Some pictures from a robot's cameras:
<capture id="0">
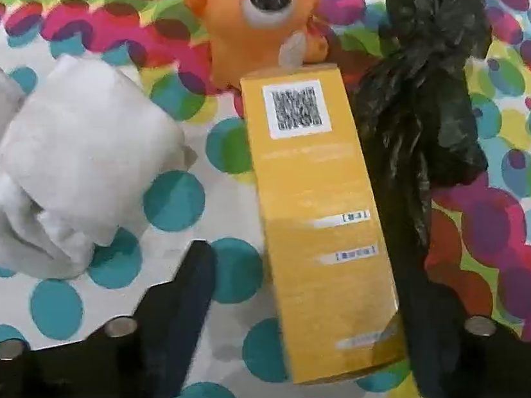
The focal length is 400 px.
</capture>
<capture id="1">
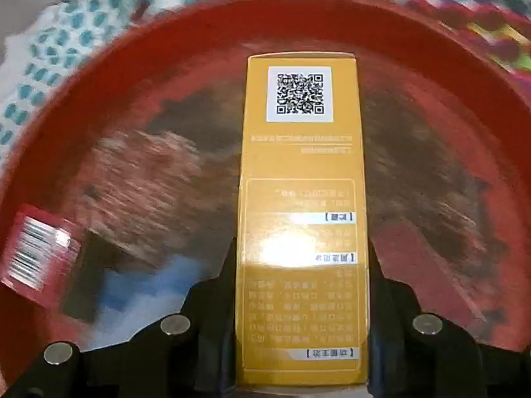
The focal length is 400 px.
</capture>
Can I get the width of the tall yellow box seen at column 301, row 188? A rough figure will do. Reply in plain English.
The width across the tall yellow box seen at column 301, row 188 works out to 3 centimeters.
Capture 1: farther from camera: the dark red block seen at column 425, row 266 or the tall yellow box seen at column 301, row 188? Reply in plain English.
Of the dark red block seen at column 425, row 266 and the tall yellow box seen at column 301, row 188, the one with the larger depth is the dark red block.
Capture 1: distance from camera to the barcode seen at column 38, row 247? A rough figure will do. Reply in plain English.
The barcode seen at column 38, row 247 sits 15 centimeters from the camera.
